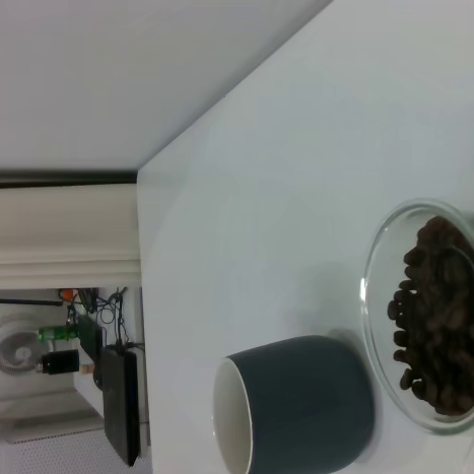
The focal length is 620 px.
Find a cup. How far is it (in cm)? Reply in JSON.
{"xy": [294, 405], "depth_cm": 38.0}
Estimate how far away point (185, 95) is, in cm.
65.3
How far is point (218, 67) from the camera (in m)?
0.575
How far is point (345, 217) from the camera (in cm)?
43.5
